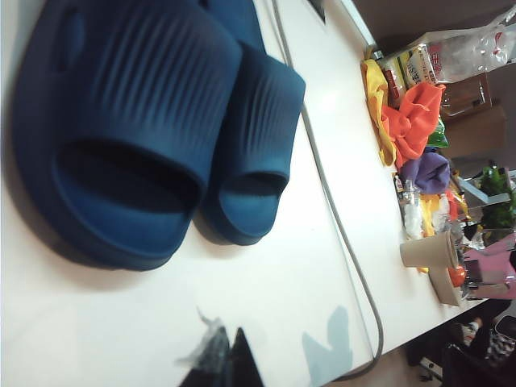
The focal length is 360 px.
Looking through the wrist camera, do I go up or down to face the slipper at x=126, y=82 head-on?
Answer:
Up
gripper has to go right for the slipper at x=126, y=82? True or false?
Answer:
False
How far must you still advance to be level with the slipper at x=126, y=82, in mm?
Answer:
129mm
